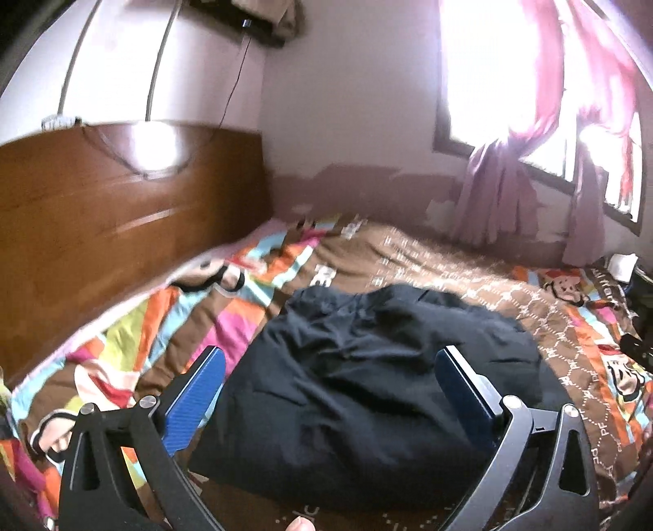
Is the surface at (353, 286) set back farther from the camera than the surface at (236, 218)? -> no
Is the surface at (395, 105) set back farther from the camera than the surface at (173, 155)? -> yes
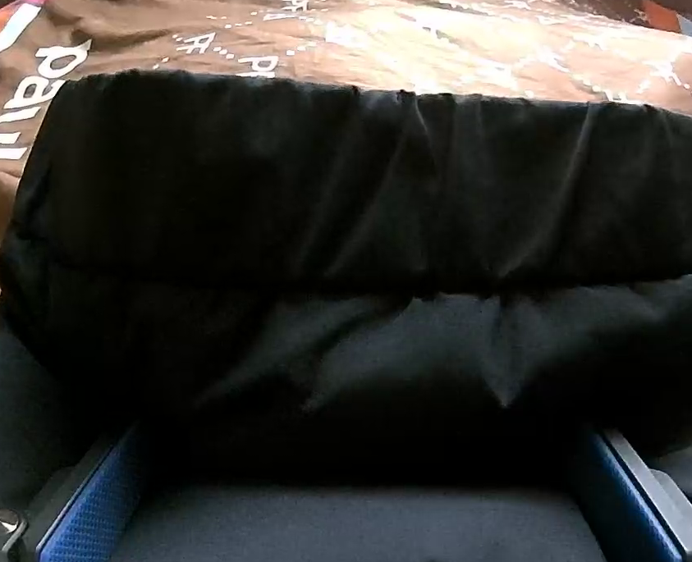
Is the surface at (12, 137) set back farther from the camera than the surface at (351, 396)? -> yes
